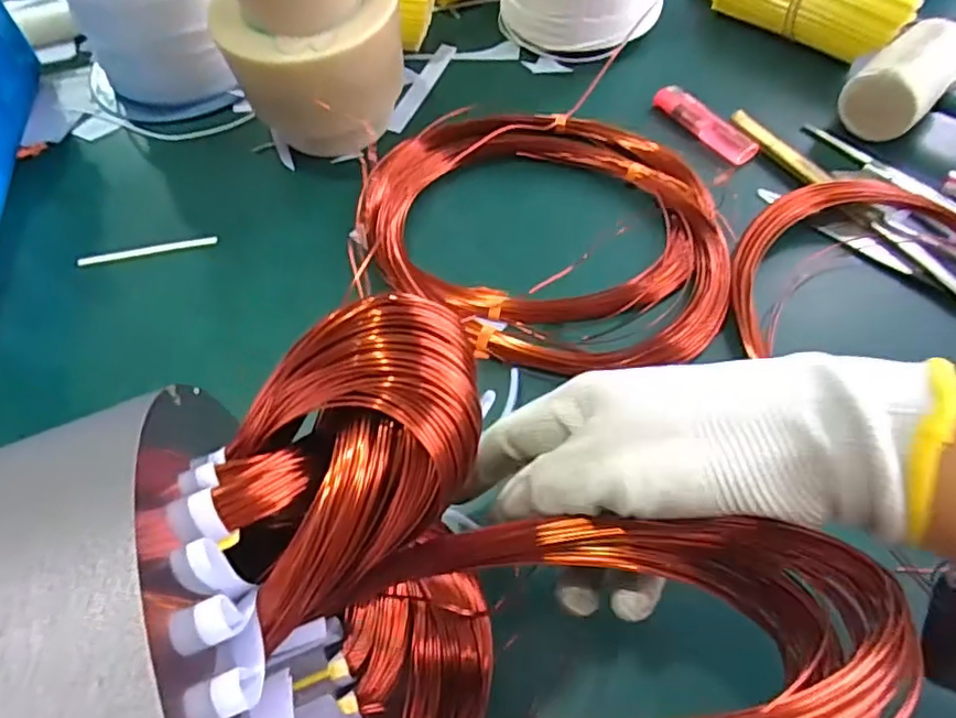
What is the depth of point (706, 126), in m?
0.432
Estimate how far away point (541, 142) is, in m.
0.385
